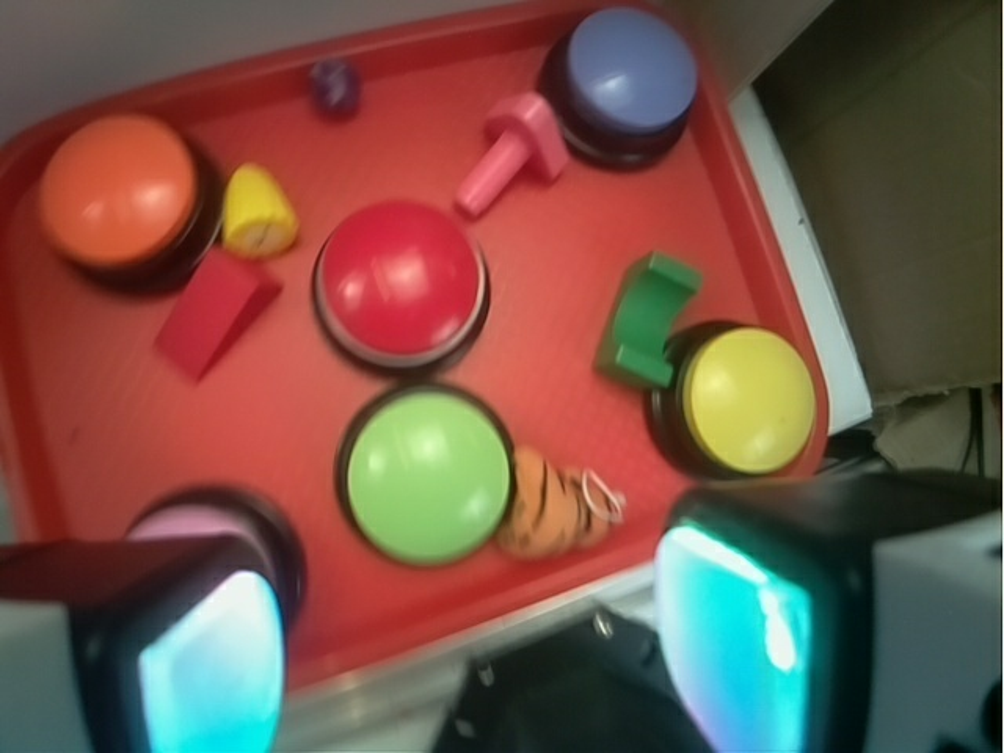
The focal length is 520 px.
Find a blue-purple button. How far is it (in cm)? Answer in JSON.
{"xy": [629, 77], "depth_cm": 25.9}
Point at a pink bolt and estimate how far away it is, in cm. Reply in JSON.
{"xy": [510, 146], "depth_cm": 26.0}
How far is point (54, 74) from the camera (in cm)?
22.5
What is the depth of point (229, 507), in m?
0.23
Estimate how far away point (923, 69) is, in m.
0.23
